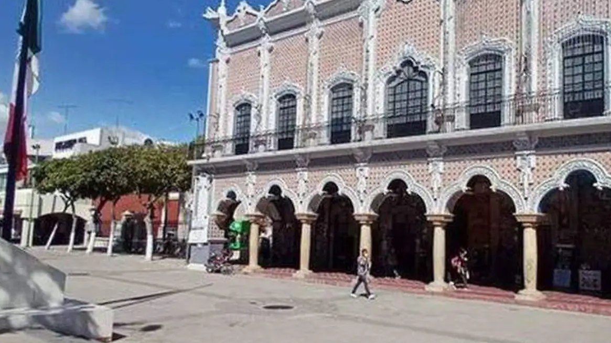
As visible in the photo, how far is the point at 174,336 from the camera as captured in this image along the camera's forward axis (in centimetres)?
1178

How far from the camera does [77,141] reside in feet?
236

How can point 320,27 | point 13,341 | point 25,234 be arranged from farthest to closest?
point 25,234
point 320,27
point 13,341

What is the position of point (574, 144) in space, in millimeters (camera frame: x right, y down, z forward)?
(7314, -728, 16562)

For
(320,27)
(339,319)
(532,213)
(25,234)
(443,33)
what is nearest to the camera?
(339,319)

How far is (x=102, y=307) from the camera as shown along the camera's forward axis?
450 inches

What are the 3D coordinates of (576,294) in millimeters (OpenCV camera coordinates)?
(7988, 3661, 18191)

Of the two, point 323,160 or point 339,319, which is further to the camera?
point 323,160

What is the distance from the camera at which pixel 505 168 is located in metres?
18.1

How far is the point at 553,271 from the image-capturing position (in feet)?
65.2

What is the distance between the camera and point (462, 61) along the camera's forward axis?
20.0 metres

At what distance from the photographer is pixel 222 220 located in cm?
2939

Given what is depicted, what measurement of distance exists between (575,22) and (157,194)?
2812 cm

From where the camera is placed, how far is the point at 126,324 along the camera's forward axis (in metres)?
13.1

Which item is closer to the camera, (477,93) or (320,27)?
(477,93)

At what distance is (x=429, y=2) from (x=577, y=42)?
19.0 feet

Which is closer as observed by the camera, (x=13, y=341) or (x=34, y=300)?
(x=13, y=341)

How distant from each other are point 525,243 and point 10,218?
12757 millimetres

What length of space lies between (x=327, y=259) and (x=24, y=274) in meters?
17.8

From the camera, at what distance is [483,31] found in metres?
19.5

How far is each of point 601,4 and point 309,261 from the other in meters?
16.5

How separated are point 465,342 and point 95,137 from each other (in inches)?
2585

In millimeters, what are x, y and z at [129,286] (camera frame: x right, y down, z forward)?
(-5531, 3647, 21274)
